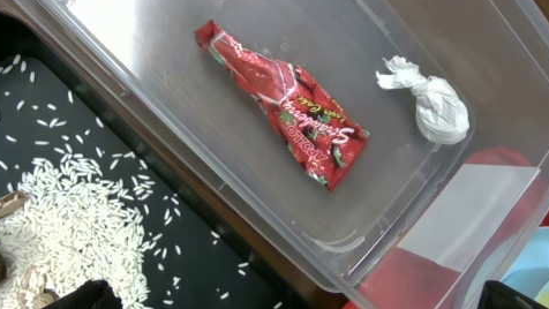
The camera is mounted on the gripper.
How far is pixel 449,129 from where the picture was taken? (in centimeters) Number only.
26.4
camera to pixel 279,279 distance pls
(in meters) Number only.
0.249
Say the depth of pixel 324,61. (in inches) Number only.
10.8
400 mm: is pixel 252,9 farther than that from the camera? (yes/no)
no
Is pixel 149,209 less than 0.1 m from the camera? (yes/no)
no
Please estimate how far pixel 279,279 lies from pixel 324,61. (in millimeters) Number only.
158
